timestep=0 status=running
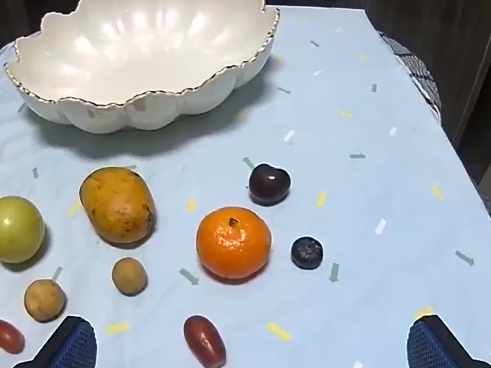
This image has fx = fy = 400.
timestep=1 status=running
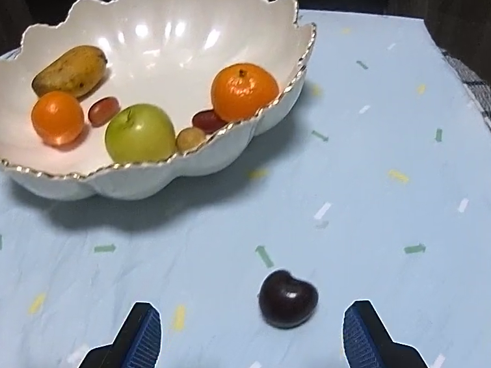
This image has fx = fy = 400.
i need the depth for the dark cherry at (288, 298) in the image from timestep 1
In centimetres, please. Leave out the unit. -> 19.3
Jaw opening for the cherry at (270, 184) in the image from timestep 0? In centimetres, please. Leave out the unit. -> 2.9
